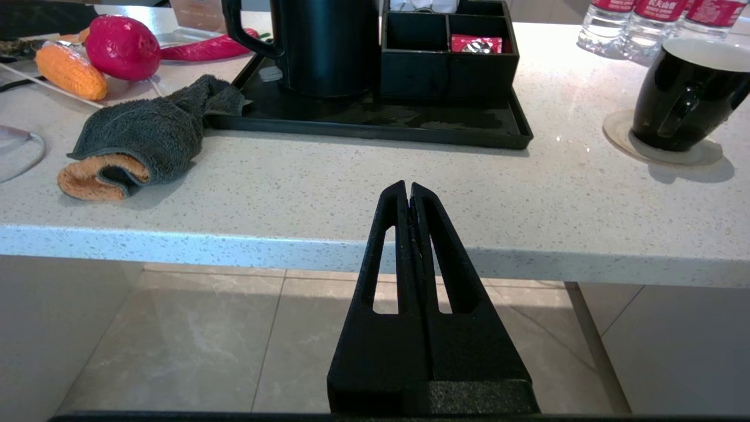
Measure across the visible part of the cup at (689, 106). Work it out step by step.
True size ≈ 12.0 cm
Opposite edges: (677, 151), (709, 40)
Size in the image = √((709 − 677)² + (151 − 40)²) = 116 px
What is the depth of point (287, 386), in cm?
110.9
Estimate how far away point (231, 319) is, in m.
1.259
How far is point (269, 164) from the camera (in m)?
0.386
